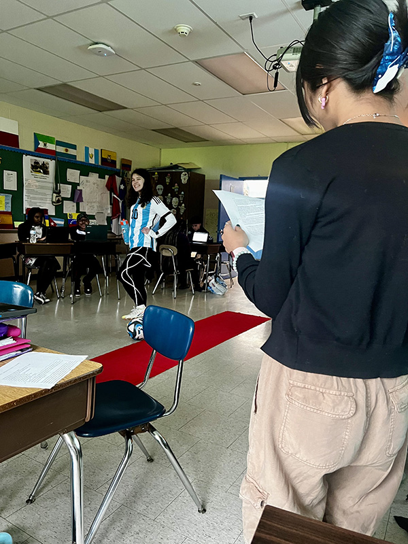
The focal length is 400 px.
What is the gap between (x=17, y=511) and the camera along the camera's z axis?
63.5 inches

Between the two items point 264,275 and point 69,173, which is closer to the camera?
point 264,275

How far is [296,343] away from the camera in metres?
0.74

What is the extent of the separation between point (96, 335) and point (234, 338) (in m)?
1.45

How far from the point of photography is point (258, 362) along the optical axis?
356 centimetres

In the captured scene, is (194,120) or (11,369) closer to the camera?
(11,369)

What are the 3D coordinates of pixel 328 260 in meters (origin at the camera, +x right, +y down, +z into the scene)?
(0.22, -0.02, 0.70)

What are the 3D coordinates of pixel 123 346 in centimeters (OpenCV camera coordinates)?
(-76, 70, 376)

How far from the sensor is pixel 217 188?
9.41 meters

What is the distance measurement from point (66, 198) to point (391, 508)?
24.4ft

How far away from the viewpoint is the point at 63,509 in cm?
164

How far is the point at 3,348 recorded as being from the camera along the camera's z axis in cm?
127

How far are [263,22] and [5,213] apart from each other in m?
5.23

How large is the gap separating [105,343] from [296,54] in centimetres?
320

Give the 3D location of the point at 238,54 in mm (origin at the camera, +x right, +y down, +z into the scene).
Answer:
(375, -2372, 4340)

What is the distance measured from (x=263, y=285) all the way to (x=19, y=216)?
7202mm

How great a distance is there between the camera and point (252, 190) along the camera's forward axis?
9430mm

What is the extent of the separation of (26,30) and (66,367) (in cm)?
405

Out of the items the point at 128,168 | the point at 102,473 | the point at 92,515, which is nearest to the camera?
the point at 92,515

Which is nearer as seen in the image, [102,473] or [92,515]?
[92,515]

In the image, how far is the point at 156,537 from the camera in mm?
1522

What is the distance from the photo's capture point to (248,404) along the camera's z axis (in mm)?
2727

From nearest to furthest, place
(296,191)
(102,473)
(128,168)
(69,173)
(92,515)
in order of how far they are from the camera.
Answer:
(296,191), (92,515), (102,473), (69,173), (128,168)
